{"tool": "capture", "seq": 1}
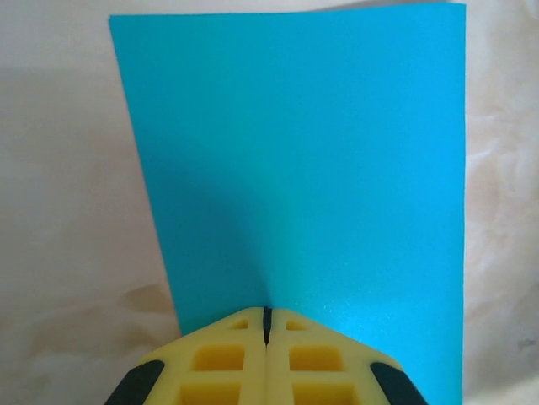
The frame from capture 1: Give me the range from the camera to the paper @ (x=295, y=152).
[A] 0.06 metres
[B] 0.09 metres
[B] 0.09 metres

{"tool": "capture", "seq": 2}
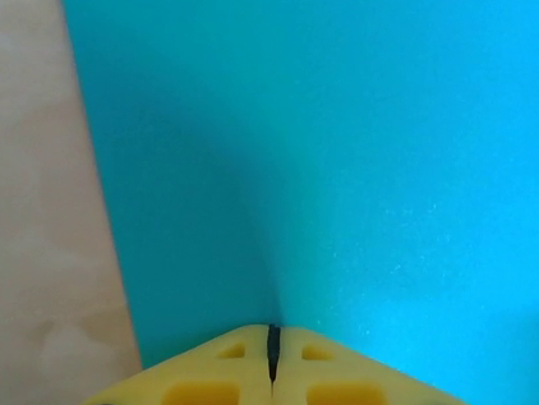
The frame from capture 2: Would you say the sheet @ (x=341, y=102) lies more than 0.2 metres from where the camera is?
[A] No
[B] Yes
[A] No

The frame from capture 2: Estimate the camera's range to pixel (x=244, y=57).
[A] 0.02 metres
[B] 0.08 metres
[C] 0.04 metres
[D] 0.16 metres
[B] 0.08 metres

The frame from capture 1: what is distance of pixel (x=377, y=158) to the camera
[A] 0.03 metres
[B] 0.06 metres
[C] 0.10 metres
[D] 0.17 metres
[C] 0.10 metres

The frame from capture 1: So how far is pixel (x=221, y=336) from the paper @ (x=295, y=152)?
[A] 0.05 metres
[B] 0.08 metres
[A] 0.05 metres

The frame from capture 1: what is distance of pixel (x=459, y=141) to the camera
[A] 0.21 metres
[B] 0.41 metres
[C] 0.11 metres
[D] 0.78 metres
[C] 0.11 metres

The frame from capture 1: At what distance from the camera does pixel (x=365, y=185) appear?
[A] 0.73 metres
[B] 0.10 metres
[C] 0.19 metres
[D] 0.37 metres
[B] 0.10 metres

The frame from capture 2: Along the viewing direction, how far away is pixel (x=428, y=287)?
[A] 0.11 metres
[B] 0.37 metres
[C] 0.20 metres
[A] 0.11 metres

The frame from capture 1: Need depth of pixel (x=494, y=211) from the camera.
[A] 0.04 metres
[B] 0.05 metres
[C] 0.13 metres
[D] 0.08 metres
[C] 0.13 metres

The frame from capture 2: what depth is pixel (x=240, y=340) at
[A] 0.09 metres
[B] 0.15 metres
[A] 0.09 metres

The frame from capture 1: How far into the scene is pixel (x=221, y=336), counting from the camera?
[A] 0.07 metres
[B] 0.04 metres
[A] 0.07 metres

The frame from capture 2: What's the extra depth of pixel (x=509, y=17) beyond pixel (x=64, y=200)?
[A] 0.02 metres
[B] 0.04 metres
[A] 0.02 metres

